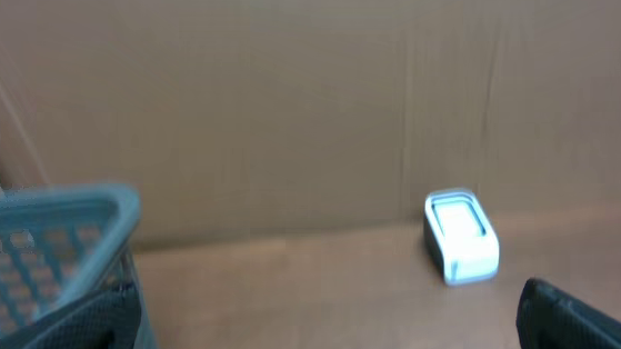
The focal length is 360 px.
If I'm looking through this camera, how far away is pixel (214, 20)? Approximately 53.2 centimetres.
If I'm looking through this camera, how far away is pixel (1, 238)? Approximately 39.0 centimetres.
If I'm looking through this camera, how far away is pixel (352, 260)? Approximately 62.8 centimetres.
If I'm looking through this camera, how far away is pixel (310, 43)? Approximately 55.0 centimetres.
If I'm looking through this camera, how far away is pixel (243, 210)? Approximately 69.9 centimetres.
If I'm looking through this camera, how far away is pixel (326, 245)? Approximately 66.9 centimetres.
